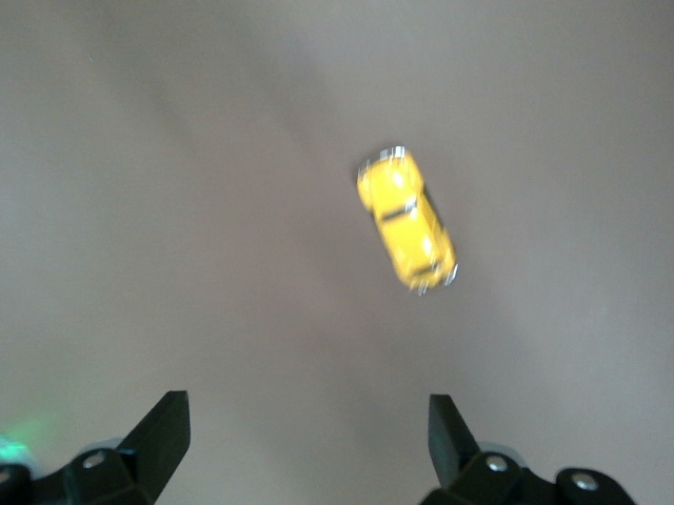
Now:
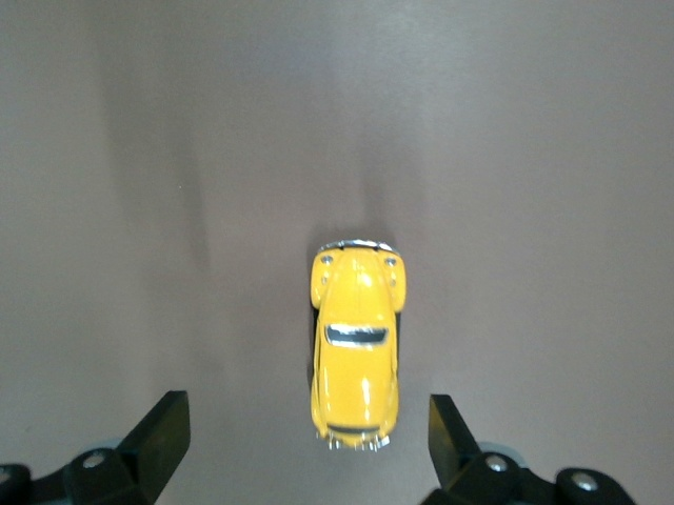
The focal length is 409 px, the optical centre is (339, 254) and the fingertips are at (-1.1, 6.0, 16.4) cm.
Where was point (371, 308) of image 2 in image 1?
[402, 195]
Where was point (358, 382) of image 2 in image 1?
[417, 241]
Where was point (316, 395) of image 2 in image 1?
[399, 261]
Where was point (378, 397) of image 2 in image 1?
[433, 244]
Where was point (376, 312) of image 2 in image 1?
[411, 194]
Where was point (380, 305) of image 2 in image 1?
[412, 190]
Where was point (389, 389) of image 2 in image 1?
[438, 238]
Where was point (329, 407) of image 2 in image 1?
[409, 262]
